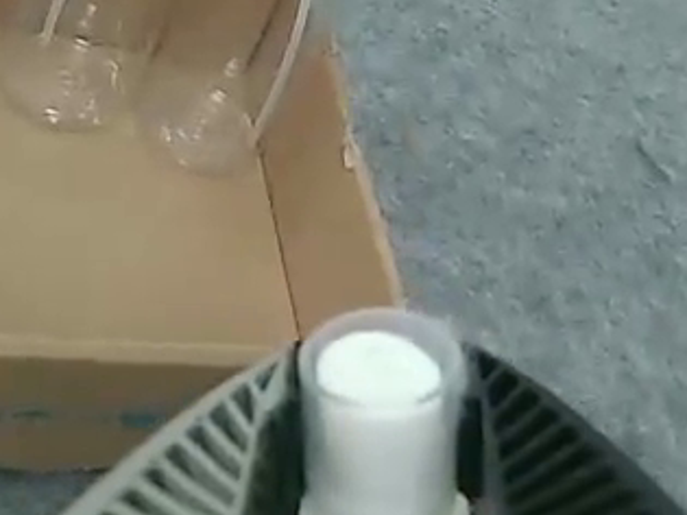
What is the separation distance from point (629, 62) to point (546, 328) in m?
0.20

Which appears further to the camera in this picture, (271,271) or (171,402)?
(271,271)

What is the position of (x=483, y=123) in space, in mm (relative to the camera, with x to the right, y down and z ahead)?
(58, -56, 407)

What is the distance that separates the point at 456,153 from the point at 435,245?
0.172 feet

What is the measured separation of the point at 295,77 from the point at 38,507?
14.9 cm

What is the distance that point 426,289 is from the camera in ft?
1.11

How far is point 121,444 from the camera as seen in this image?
0.24 m

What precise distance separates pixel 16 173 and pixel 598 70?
0.957 feet

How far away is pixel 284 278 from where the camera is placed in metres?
0.31

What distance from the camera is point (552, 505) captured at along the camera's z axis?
0.10m

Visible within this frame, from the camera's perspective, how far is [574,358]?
35.1 cm

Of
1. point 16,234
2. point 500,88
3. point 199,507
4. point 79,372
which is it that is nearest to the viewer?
point 199,507

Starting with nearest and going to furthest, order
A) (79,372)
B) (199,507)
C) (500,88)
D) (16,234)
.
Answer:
(199,507), (79,372), (16,234), (500,88)

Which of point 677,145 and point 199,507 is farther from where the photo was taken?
point 677,145

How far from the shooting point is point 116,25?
32.6 cm

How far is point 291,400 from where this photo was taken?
0.12 meters

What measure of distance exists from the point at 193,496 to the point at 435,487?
36mm

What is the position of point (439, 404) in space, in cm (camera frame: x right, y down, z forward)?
(1.2, 1.8, 11.9)

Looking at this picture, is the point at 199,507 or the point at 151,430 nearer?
the point at 199,507

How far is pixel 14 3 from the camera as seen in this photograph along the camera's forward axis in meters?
0.32

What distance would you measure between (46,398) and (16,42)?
0.15m

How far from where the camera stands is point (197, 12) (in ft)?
1.07

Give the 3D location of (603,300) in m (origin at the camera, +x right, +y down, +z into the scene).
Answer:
(0.100, 0.017, 0.375)
